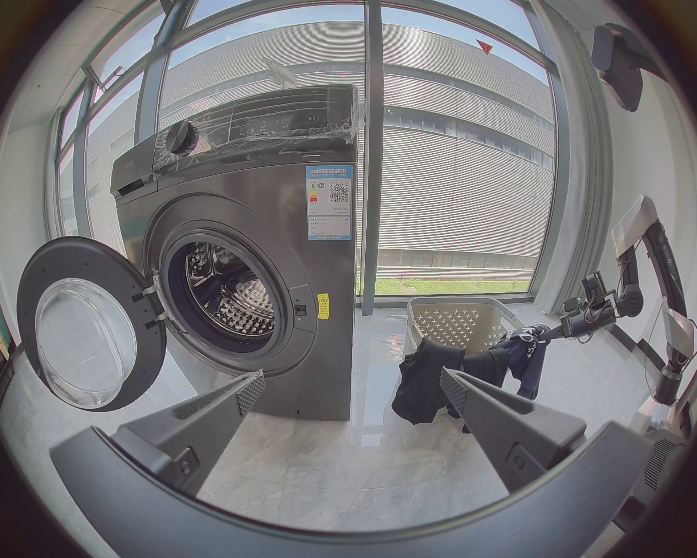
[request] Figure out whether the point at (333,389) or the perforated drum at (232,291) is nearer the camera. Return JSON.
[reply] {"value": "point at (333,389)"}
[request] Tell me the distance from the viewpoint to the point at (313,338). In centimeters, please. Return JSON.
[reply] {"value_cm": 37.4}
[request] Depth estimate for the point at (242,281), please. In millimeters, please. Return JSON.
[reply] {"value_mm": 662}
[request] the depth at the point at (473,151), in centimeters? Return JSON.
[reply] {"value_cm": 84.6}
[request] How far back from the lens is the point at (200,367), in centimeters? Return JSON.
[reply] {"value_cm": 45.1}
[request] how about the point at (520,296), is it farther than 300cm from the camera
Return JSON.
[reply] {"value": false}
